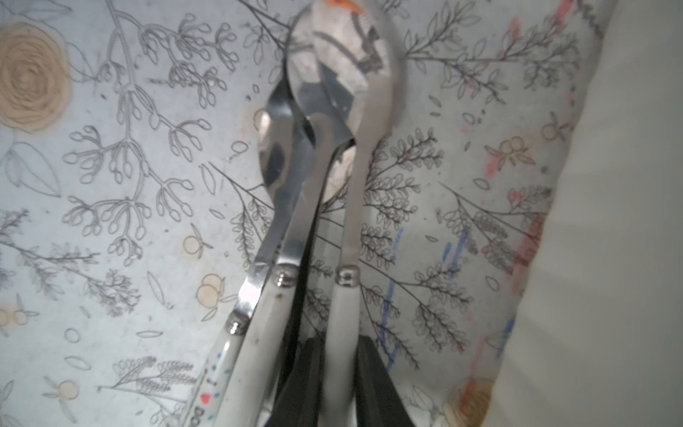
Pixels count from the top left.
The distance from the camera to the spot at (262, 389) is 7.3cm.
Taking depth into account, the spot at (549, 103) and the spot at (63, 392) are 22.5cm apart.
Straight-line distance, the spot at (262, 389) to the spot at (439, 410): 7.3cm.
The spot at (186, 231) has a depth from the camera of 9.6cm.
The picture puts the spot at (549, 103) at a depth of 8.9cm.
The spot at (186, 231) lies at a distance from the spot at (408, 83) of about 10.2cm.
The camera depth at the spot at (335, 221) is 9.4cm.
